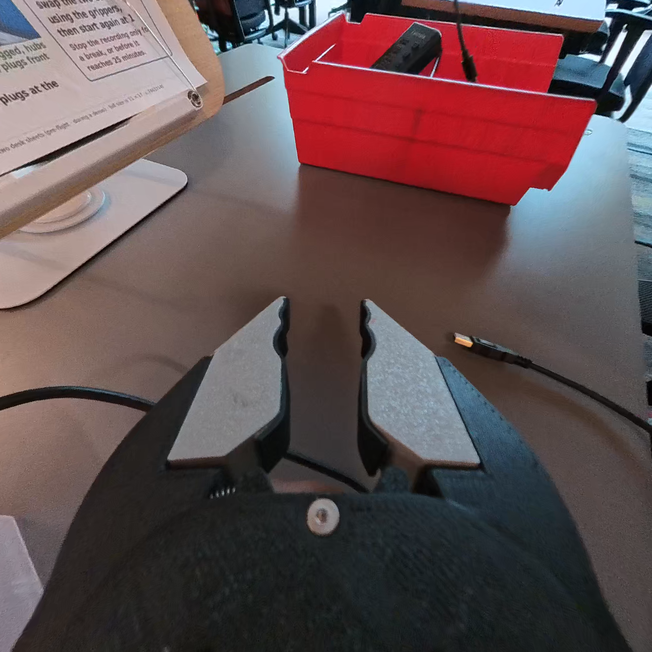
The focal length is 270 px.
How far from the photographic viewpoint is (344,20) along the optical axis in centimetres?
37.2

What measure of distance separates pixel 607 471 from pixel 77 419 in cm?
33.7

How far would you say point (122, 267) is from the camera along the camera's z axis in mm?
250

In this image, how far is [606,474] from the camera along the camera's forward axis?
0.168 metres

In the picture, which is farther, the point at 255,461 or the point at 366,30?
the point at 366,30

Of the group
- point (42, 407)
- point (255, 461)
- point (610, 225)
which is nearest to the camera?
point (255, 461)

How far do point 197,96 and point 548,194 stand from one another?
0.393 metres

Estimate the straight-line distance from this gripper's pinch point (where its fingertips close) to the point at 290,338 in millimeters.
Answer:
73

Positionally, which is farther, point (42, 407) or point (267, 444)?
point (42, 407)

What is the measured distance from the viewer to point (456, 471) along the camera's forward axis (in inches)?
2.42

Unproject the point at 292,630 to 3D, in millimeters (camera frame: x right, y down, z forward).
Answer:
(-5, 43, 38)

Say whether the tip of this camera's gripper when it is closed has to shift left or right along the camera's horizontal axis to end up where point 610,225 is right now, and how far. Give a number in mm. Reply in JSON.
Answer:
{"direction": "right", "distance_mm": 313}

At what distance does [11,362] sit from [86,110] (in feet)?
0.611

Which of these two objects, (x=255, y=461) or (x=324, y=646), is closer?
(x=324, y=646)

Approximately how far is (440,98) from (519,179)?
0.116 meters

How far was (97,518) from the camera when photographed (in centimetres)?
5.3

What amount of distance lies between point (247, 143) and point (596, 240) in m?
0.435

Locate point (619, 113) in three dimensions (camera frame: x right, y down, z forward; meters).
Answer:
(1.496, -1.084, 1.394)

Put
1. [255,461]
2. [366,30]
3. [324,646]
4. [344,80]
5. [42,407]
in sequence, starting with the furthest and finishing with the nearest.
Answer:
1. [366,30]
2. [344,80]
3. [42,407]
4. [255,461]
5. [324,646]

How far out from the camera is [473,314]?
0.232 meters

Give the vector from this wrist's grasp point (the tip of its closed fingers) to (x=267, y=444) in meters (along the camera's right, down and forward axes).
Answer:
(-0.015, 0.045, -0.083)

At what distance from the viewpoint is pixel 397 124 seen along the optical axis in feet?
0.909

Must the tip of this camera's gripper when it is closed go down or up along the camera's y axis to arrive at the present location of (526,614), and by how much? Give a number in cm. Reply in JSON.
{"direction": "down", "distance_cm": 5.7}

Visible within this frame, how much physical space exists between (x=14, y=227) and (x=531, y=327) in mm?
371

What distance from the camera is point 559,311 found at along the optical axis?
0.236 metres

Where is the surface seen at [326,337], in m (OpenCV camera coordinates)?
(0.001, 0.009, 0.217)

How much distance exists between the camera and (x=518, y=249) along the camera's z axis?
0.276 m
